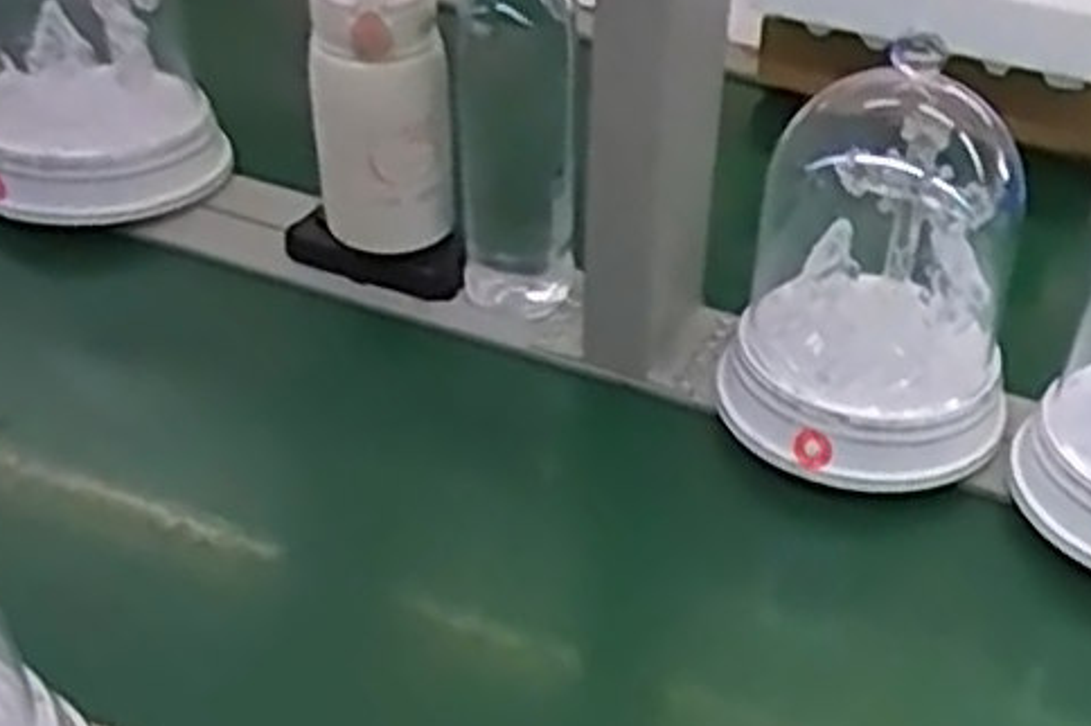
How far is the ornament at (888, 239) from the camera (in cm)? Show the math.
Opposite edges: (906, 37), (862, 493)
Real size ≈ 22.8 cm
Size in the image = √((906 − 862)² + (493 − 37)²) = 458 px
Focal length ≈ 1360 px
Depth = focal length × real size ÷ size in the image = 1360 × 22.8 ÷ 458 = 67.7 cm
